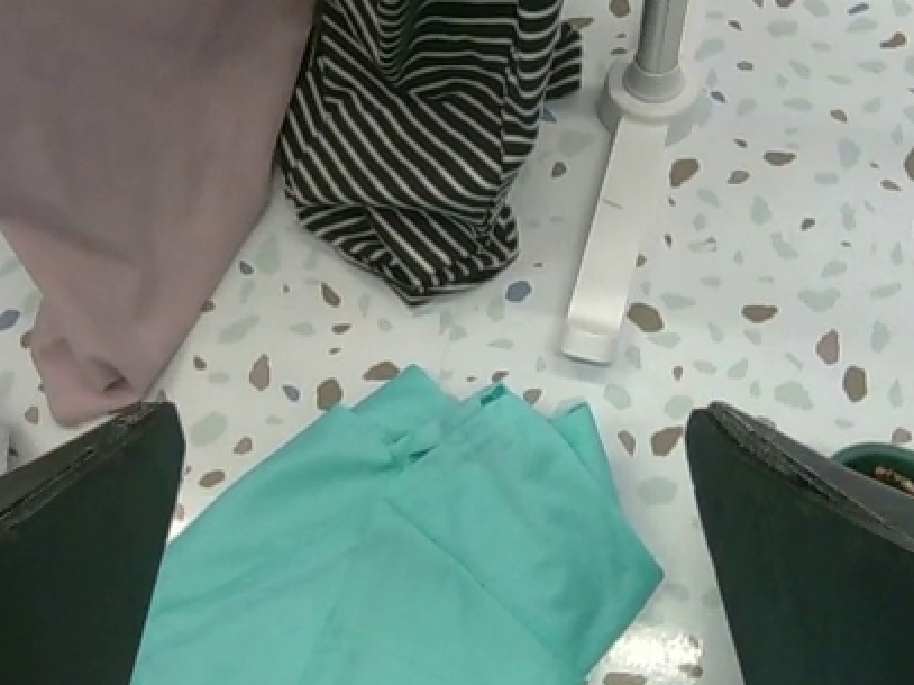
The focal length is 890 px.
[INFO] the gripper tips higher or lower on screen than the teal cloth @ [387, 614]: Higher.
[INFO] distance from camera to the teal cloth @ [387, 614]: 403 millimetres.
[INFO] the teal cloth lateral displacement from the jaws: 22 millimetres to the left.
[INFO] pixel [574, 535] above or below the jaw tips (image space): Below.
